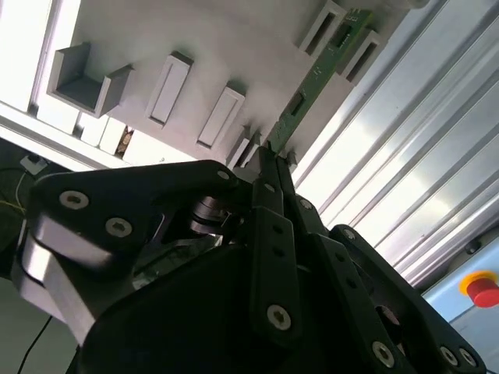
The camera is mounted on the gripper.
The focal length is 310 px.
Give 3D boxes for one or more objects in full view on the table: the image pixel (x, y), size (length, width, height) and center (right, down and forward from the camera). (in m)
- gray plastic open box: [69, 82], [0.043, 0.036, 0.037], [-0.116, -0.079, 0.225] m

